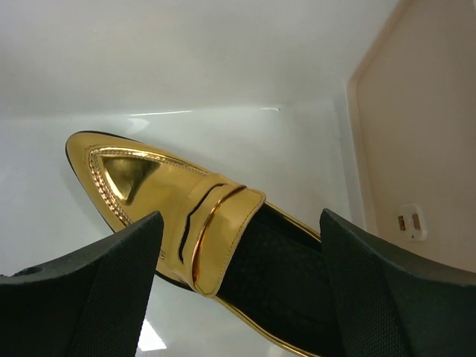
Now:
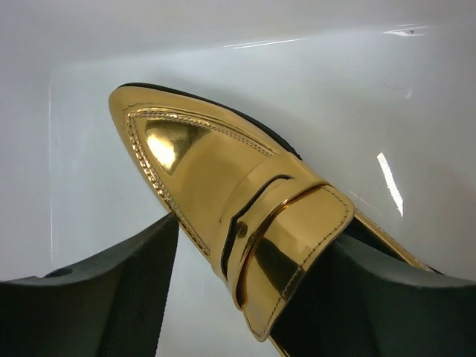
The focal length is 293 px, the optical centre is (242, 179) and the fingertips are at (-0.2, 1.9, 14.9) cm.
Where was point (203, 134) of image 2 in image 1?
[154, 166]
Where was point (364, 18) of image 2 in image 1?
[251, 99]
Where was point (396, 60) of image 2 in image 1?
[272, 124]
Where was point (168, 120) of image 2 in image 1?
[125, 156]
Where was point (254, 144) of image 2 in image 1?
[195, 170]
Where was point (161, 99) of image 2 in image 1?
[116, 140]
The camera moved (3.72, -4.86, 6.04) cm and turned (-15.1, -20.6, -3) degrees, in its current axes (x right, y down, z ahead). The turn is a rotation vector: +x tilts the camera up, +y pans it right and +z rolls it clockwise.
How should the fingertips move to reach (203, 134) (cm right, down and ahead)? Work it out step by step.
Match in image 1: (154, 166)
Lens distortion: small
Corrected for the turn = (154, 166) rotated by (15.1, 20.6, 3) degrees = (264, 85)
Shift in x = 264 - 203 = 61 px
Pixels from centre = 264 - 242 = 22 px
Depth = (focal length × move right - pixels from centre × move ahead) / shift = (293 × 3.72 - 22 × 6.04) / 61 = (1089.96 - 132.88) / 61 = 957.08 / 61 = 15.7 cm
Right of the camera = (x - centre x) × depth / focal length = (203 - 242) × 15.7 / 293 = -2.1 cm
Down from the camera = (y - centre y) × depth / focal length = (134 - 179) × 15.7 / 293 = -2.4 cm
From the fingertips = (right, down, depth) - fingertips = (-2.1, -2.4, 15.7) - (-0.2, 1.9, 14.9) = (-1.9, -4.3, 0.8) cm
If I closed now, would that point be between the fingertips? no
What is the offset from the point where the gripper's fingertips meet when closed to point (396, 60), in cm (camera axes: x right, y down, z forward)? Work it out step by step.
Match in image 1: (272, 124)
Lens distortion: small
Corrected for the turn = (272, 124) rotated by (15.1, 20.6, 3) degrees = (404, 30)
Shift in y = 30 - 60 = -30 px
Pixels from centre = 30 - 179 = -149 px
Depth = (focal length × move down - pixels from centre × move ahead) / shift = (293 × (-4.86) - (-149) × 6.04) / (-30) = (-1423.98 - (-899.96)) / (-30) = -524.02 / (-30) = 17.5 cm
Right of the camera = (x - centre x) × depth / focal length = (396 - 242) × 17.5 / 293 = 9.2 cm
Down from the camera = (y - centre y) × depth / focal length = (60 - 179) × 17.5 / 293 = -7.1 cm
From the fingertips = (right, down, depth) - fingertips = (9.2, -7.1, 17.5) - (-0.2, 1.9, 14.9) = (9.4, -9.0, 2.6) cm
If I closed now, would that point be between the fingertips? no
